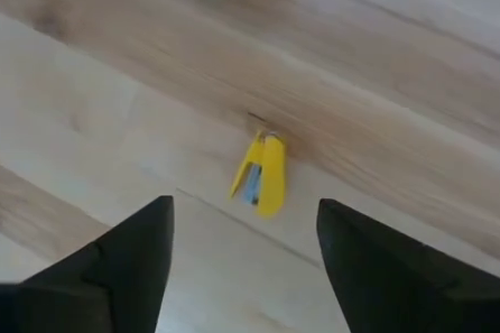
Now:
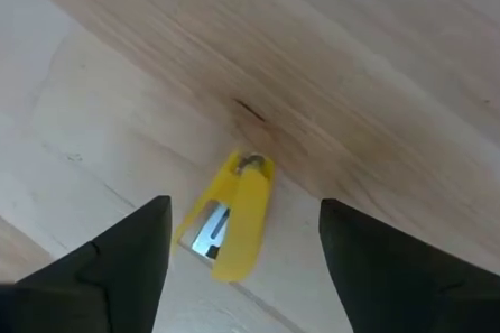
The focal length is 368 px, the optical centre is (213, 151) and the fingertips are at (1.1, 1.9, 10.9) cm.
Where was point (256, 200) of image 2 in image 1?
[277, 158]
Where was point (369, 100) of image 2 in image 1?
[328, 98]
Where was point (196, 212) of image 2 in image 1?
[240, 173]
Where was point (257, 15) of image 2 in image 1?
[248, 59]
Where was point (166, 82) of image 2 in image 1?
[201, 109]
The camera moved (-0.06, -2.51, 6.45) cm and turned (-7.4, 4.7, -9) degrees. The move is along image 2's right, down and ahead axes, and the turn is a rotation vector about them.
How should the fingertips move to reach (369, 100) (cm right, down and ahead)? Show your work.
Match in image 1: (328, 98)
Lens distortion: small
With the camera's turn undone = (328, 98) rotated by (7.4, -4.7, 9) degrees = (309, 67)
Disparity in x = 309 - 369 = -60 px
Pixels from centre = 309 - 213 = 96 px
Depth = (focal length * move right - pixels from centre * move ahead) / disparity = (368 * (-0.06) - 96 * 6.45) / (-60) = (-22.08 - 619.2) / (-60) = -641.28 / (-60) = 10.7 cm
Right of the camera = (x - centre x) * depth / focal length = (369 - 213) * 10.7 / 368 = 4.5 cm
Down from the camera = (y - centre y) * depth / focal length = (100 - 151) * 10.7 / 368 = -1.5 cm
Offset = (right, down, depth) - fingertips = (4.5, -1.5, 10.7) - (1.1, 1.9, 10.9) = (3.4, -3.4, -0.2) cm
If I closed now, would that point be between the fingertips? no
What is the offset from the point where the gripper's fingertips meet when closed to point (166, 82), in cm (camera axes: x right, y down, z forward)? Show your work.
Match in image 1: (201, 109)
Lens distortion: small
With the camera's turn undone = (201, 109) rotated by (7.4, -4.7, 9) degrees = (181, 56)
Disparity in y = 56 - 82 = -26 px
Pixels from centre = 56 - 151 = -95 px
Depth = (focal length * move down - pixels from centre * move ahead) / disparity = (368 * (-2.51) - (-95) * 6.45) / (-26) = (-923.68 - (-612.75)) / (-26) = -310.93 / (-26) = 12.0 cm
Right of the camera = (x - centre x) * depth / focal length = (166 - 213) * 12.0 / 368 = -1.5 cm
Down from the camera = (y - centre y) * depth / focal length = (82 - 151) * 12.0 / 368 = -2.2 cm
Offset = (right, down, depth) - fingertips = (-1.5, -2.2, 12.0) - (1.1, 1.9, 10.9) = (-2.6, -4.1, 1.1) cm
If I closed now, would that point be between the fingertips? no
